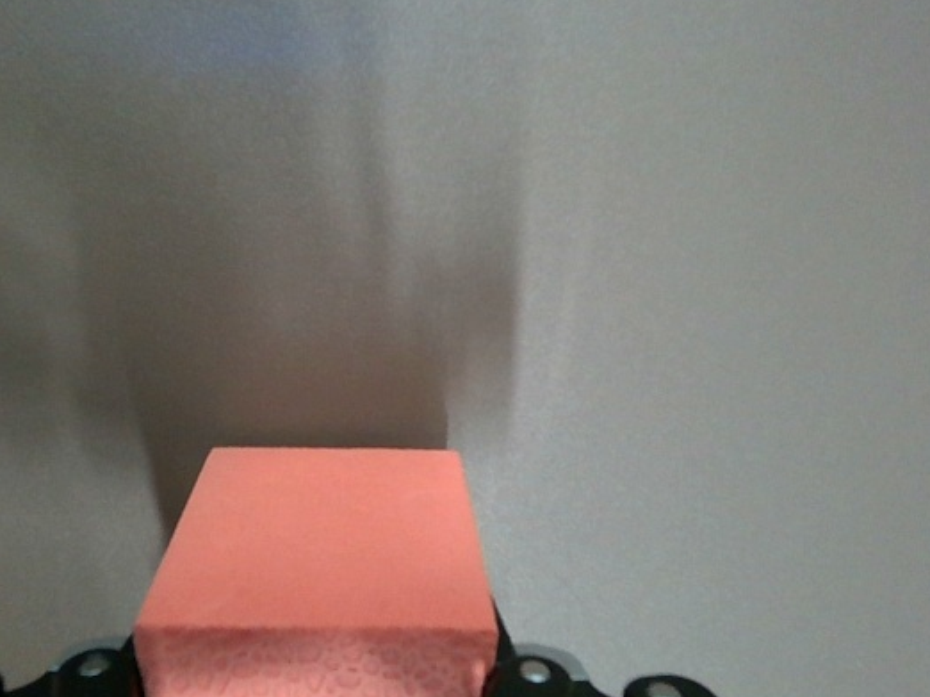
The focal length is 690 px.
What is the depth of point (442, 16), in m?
0.143
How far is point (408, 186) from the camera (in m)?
0.154
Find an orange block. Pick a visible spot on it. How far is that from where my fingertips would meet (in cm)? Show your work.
Where the fingertips would meet: at (331, 627), depth ≈ 16.4 cm
Orange block: at (316, 630), depth ≈ 11.2 cm
Forward = object depth − fingertip depth = 11.2 − 16.4 = -5.2 cm
Right of the fingertips ≈ 0.1 cm
Down from the fingertips ≈ -1.9 cm
Distance = √(forward² + right² + down²) = √((-5.2)² + 0.1² + (-1.9)²) = 5.5 cm
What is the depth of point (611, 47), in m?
0.148
